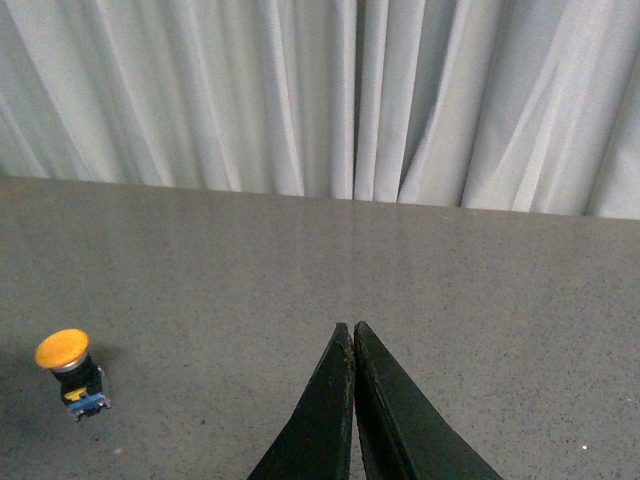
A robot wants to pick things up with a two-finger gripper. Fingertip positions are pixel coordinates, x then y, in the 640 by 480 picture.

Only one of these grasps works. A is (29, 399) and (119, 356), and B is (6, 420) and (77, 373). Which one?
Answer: A

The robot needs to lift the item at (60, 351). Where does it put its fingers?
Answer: [[35, 393], [111, 352]]

